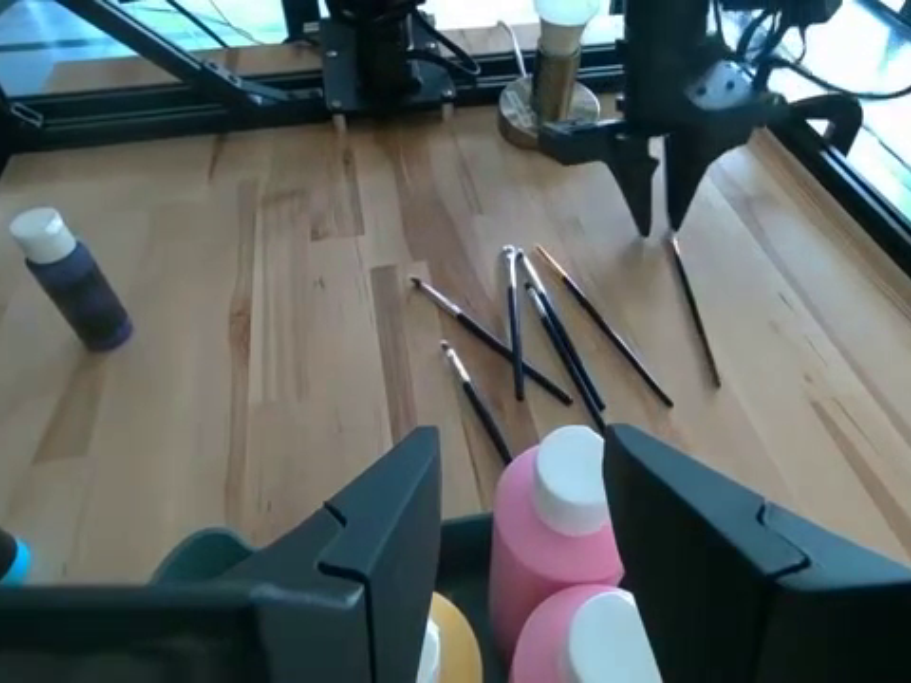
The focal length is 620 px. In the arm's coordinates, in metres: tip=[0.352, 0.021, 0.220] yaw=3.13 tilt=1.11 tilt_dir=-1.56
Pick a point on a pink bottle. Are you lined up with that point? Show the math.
Pink bottle: at (553, 537)
Going straight down, the gripper lands at: (525, 623)
Error right in the picture ~ 0.010 m
Error up in the picture ~ 0.022 m
Picture right, in the arm's axes = (cos(yaw), sin(yaw)) = (cos(3.13), sin(3.13)) = (-1.000, 0.012)
Picture up, in the arm's axes = (-sin(yaw), cos(yaw)) = (-0.012, -1.000)
Move = error right * picture right + error up * picture up = 0.010 * (-1.000, 0.012) + 0.022 * (-0.012, -1.000) = (-0.010, -0.022) m
Goal = tip + move = (0.352, 0.021) + (-0.010, -0.022) = (0.342, -0.001) m
Distance to move = sqrt((-0.010)**2 + (-0.022)**2) = 0.024 m
Lined up (within 0.02 m)? 0.024 >= 0.02, so no
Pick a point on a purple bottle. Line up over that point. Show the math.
Purple bottle: at (59, 262)
Going straight down, the gripper lands at: (525, 623)
Error right in the picture ~ -0.266 m
Error up in the picture ~ 0.220 m
Picture right, in the arm's axes = (cos(yaw), sin(yaw)) = (cos(3.13), sin(3.13)) = (-1.000, 0.012)
Picture up, in the arm's axes = (-sin(yaw), cos(yaw)) = (-0.012, -1.000)
Move = error right * picture right + error up * picture up = -0.266 * (-1.000, 0.012) + 0.220 * (-0.012, -1.000) = (0.263, -0.223) m
Goal = tip + move = (0.352, 0.021) + (0.263, -0.223) = (0.615, -0.202) m
Distance to move = sqrt(0.263**2 + (-0.223)**2) = 0.345 m
Lined up to begin with (within 0.02 m)? 0.345 >= 0.02, so no
